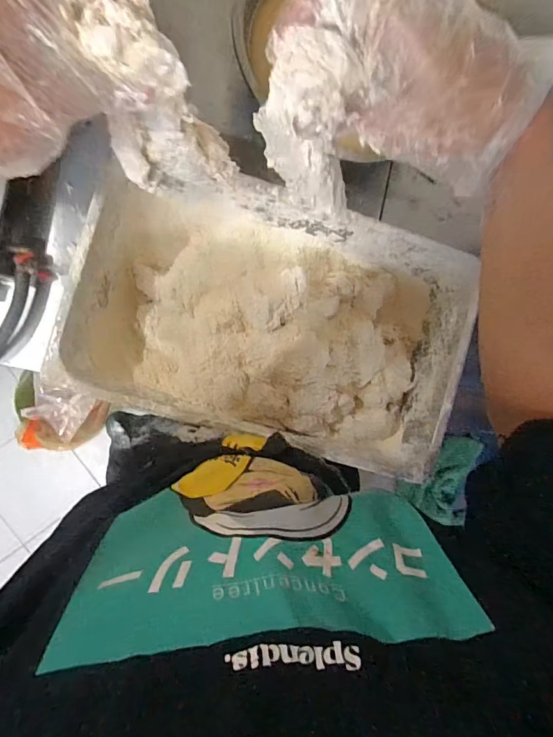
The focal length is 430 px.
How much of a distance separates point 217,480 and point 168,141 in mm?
273

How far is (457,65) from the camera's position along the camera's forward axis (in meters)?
0.22

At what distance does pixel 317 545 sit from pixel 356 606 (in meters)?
0.04

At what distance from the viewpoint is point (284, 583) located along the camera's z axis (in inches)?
9.01

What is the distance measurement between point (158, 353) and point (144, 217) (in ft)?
0.64

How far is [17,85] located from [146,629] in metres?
0.26

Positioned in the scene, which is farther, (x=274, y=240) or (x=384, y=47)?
(x=274, y=240)

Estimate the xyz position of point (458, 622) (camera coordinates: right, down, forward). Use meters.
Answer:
(0.097, 0.136, 0.229)

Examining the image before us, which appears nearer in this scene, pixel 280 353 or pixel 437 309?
pixel 280 353

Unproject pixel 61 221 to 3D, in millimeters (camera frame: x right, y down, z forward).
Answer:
(-323, -221, 645)

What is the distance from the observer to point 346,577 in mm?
248

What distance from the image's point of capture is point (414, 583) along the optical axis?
0.831 ft

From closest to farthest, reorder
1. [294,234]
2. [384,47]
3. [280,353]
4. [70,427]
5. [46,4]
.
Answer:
[46,4]
[384,47]
[280,353]
[294,234]
[70,427]

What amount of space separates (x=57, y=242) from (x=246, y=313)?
12.29 inches

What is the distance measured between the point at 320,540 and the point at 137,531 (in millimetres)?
123

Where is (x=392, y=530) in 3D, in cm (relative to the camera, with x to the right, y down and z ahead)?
(8.0, 11.1, 29.5)

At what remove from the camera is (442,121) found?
0.23m

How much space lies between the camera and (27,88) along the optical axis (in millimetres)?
196

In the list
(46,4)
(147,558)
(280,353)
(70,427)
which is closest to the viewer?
(46,4)

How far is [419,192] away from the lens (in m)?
0.67

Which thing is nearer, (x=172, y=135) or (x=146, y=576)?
(x=146, y=576)

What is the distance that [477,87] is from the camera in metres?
0.22

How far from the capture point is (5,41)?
189mm
